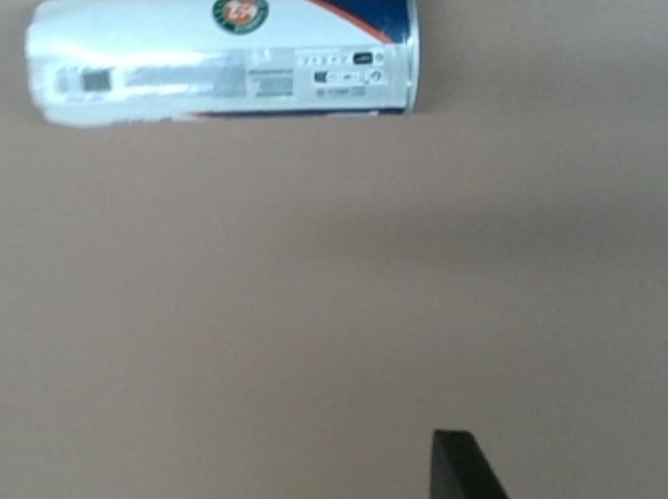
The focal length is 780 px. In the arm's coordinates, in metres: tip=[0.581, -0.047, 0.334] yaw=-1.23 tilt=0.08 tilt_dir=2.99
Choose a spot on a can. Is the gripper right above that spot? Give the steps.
Can: at (255, 51)
Where the gripper would land: (254, 196)
Error right in the picture ~ 0.005 m
Error up in the picture ~ 0.091 m
Picture right, in the arm's axes = (cos(yaw), sin(yaw)) = (cos(-1.23), sin(-1.23)) = (0.334, -0.942)
Picture up, in the arm's axes = (-sin(yaw), cos(yaw)) = (0.942, 0.334)
Move = error right * picture right + error up * picture up = 0.005 * (0.334, -0.942) + 0.091 * (0.942, 0.334) = (0.087, 0.026) m
Goal = tip + move = (0.581, -0.047) + (0.087, 0.026) = (0.668, -0.021) m
Length of the move = sqrt(0.087**2 + 0.026**2) = 0.091 m
Lined up (within 0.02 m)? 0.091 >= 0.02, so no
